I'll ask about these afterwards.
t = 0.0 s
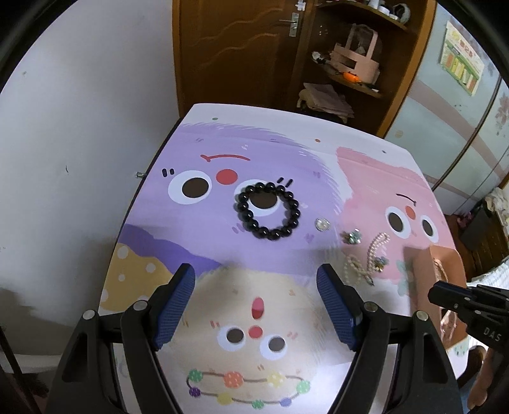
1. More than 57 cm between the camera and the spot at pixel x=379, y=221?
Nope.
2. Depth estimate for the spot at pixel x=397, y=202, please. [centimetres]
31.9
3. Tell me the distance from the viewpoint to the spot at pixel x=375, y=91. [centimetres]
66.5
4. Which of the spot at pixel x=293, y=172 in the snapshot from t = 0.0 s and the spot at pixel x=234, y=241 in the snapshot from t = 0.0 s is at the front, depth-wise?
spot at pixel x=234, y=241 in the snapshot from t = 0.0 s
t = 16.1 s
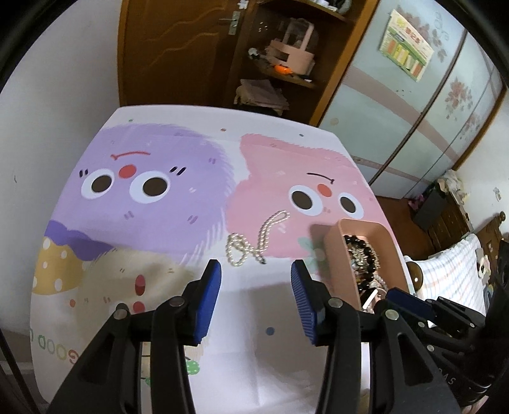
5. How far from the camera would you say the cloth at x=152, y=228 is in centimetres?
23.7
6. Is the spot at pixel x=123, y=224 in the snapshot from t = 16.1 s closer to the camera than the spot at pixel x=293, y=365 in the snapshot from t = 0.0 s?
Nope.
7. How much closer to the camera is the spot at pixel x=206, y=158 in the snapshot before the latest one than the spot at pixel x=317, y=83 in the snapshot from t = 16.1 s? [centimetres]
45.6
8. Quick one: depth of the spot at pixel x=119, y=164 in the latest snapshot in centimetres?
28.1
